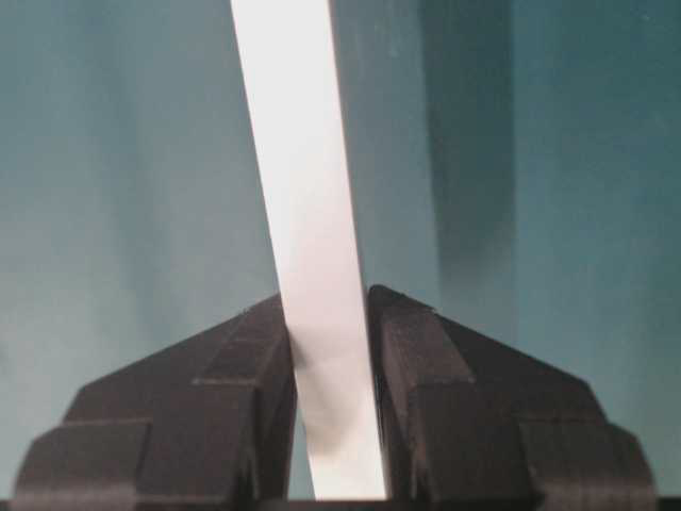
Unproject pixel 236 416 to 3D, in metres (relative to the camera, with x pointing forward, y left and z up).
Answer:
(0.089, 0.013, -0.019)

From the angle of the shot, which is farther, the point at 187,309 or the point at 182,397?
the point at 187,309

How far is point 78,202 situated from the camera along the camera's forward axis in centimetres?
29.0

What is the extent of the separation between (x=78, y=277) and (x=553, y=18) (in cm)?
22.2

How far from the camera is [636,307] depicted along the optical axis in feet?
0.985

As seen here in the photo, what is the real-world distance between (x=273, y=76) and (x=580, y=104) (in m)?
0.194

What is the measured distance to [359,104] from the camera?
0.883 feet

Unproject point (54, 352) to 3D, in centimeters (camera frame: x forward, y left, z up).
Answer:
(32.2, 13.1, -4.1)

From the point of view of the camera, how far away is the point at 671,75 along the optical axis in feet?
0.848

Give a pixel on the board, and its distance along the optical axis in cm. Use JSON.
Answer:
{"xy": [293, 160], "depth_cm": 10.8}

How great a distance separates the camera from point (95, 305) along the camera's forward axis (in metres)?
0.310

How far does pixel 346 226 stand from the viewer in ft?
0.368

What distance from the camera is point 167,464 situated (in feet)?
0.255

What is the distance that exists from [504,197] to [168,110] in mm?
139

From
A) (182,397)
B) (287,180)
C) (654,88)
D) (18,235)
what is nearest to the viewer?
(182,397)

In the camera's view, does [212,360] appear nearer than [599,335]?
Yes

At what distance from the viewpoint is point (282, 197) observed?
0.112 metres

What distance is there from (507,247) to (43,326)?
0.690 ft
